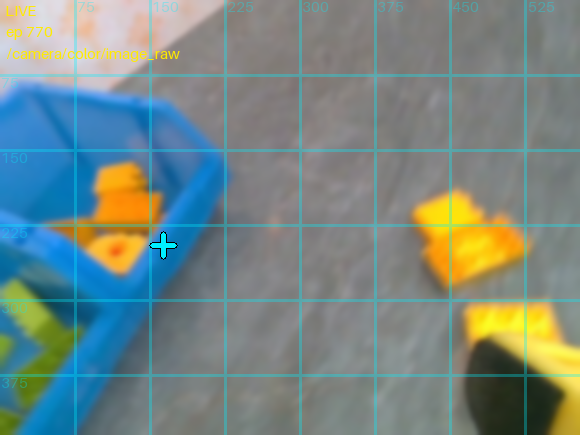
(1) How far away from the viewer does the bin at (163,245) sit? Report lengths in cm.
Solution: 39.4
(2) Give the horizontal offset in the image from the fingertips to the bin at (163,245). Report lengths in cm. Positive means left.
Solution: 5.0
